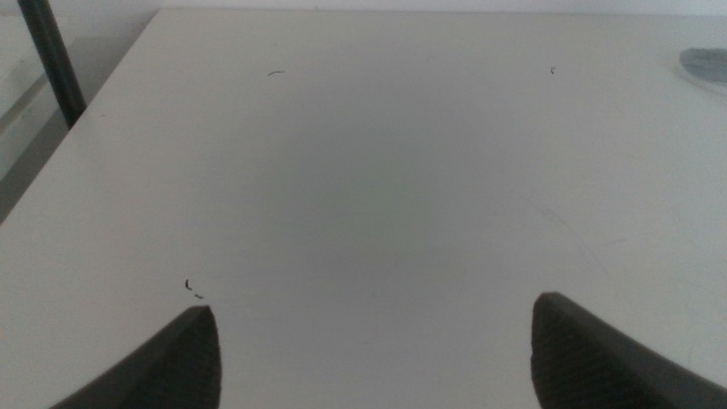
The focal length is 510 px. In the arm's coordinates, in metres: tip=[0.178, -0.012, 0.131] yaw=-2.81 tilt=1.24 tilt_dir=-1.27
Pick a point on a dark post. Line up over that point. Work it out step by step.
Dark post: at (51, 61)
Going straight down, the gripper lands: below the image
Error right in the image ≈ -0.222 m
Error up in the image ≈ 0.288 m
Image right, in the arm's axes = (cos(yaw), sin(yaw)) = (cos(-2.81), sin(-2.81)) = (-0.946, -0.326)
Image up, in the arm's axes = (-sin(yaw), cos(yaw)) = (0.326, -0.946)
Move = error right × image right + error up × image up = -0.222 × (-0.946, -0.326) + 0.288 × (0.326, -0.946) = (0.304, -0.200) m
Goal = tip + move = (0.178, -0.012) + (0.304, -0.200) = (0.482, -0.212) m
Distance to move = √(0.304² + (-0.200)²) = 0.364 m
Lined up to begin with (within 0.02 m)? 0.364 ≥ 0.02, so no
